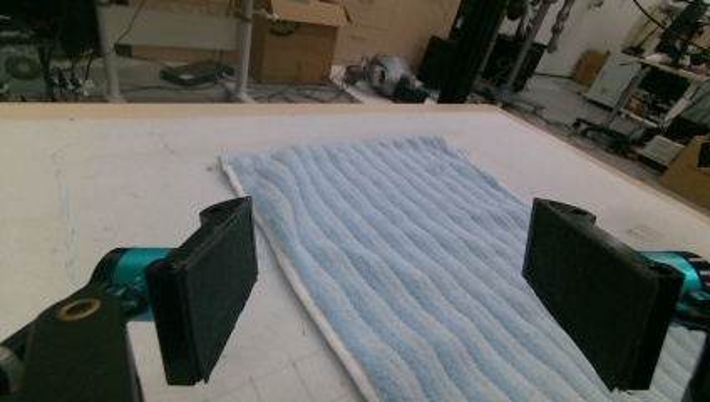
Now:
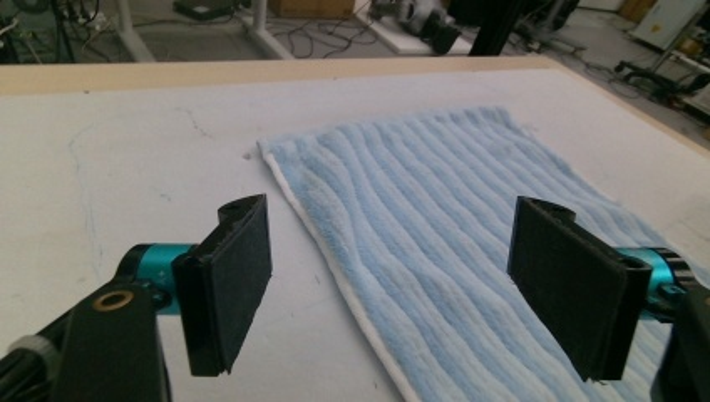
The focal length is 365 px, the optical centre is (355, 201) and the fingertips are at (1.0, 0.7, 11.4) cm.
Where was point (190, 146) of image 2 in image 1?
[159, 160]
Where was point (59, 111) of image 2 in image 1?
[46, 133]
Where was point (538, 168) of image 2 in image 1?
[468, 182]
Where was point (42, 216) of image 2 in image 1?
[24, 206]
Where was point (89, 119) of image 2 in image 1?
[72, 139]
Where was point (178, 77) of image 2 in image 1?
[154, 112]
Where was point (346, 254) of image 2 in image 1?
[285, 234]
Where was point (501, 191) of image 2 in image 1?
[432, 198]
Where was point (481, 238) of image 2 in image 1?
[410, 230]
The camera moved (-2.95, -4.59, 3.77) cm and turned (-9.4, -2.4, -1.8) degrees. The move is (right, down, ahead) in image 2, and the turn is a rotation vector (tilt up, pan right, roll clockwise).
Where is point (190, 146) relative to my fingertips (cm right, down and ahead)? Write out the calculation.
In image 1: (159, 160)
Lens distortion: small
With the camera's turn undone = (159, 160) rotated by (9.4, 2.4, 1.8) degrees = (174, 93)
Shift in y = 93 - 146 = -53 px
Pixels from centre = 93 - 201 = -108 px
Depth = (focal length × move down - pixels from centre × move ahead) / shift = (365 × (-4.59) - (-108) × 3.77) / (-53) = (-1675.35 - (-407.16)) / (-53) = -1268.19 / (-53) = 23.9 cm
Right of the camera = (x - centre x) × depth / focal length = (190 - 355) × 23.9 / 365 = -10.8 cm
Down from the camera = (y - centre y) × depth / focal length = (146 - 201) × 23.9 / 365 = -3.6 cm
From the fingertips = (right, down, depth) - fingertips = (-10.8, -3.6, 23.9) - (1.0, 0.7, 11.4) = (-11.8, -4.3, 12.5) cm
Would the fingertips close on that exact spot? no
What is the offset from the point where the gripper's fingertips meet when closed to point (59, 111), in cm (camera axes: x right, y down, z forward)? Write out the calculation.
In image 1: (46, 133)
Lens distortion: small
With the camera's turn undone = (46, 133) rotated by (9.4, 2.4, 1.8) degrees = (61, 62)
Shift in y = 62 - 111 = -49 px
Pixels from centre = 62 - 201 = -139 px
Depth = (focal length × move down - pixels from centre × move ahead) / shift = (365 × (-4.59) - (-139) × 3.77) / (-49) = (-1675.35 - (-524.03)) / (-49) = -1151.32 / (-49) = 23.5 cm
Right of the camera ≈ -19.3 cm
Down from the camera ≈ -5.9 cm
From the fingertips = (right, down, depth) - fingertips = (-19.3, -5.9, 23.5) - (1.0, 0.7, 11.4) = (-20.3, -6.6, 12.1) cm
Would the fingertips close on that exact spot? no
